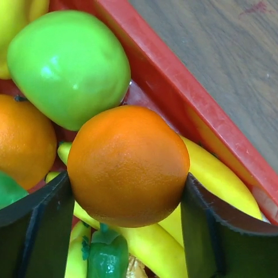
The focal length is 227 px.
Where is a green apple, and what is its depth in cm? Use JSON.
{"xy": [68, 63], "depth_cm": 13.1}
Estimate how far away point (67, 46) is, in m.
0.130
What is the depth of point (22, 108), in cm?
15.7
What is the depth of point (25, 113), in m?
0.156
